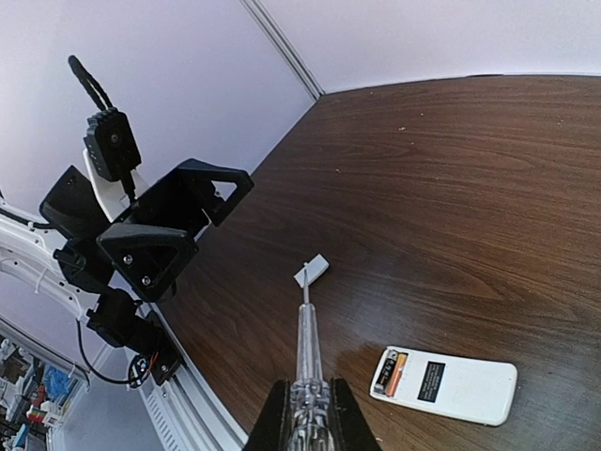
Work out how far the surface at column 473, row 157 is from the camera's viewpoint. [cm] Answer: 40.0
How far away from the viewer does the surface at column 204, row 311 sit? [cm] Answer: 51.9
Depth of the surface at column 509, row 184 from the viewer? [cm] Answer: 33.8
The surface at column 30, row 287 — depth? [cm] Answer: 51.8
